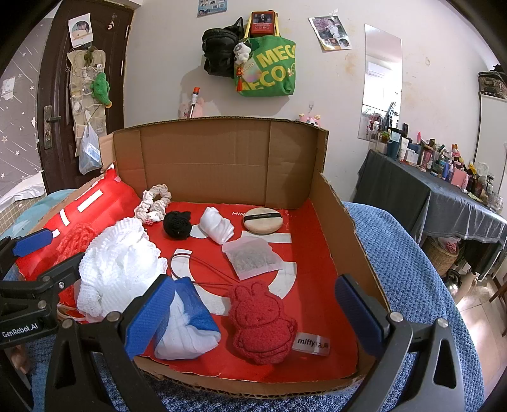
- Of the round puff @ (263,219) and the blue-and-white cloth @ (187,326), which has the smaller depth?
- The blue-and-white cloth.
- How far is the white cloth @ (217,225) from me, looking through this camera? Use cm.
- 23.5 cm.
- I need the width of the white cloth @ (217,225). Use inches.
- 1.2 in.
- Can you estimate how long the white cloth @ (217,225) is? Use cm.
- 4.8 cm.
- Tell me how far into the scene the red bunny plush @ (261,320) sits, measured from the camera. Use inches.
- 4.7 in.
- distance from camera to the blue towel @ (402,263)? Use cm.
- 20.6 cm.
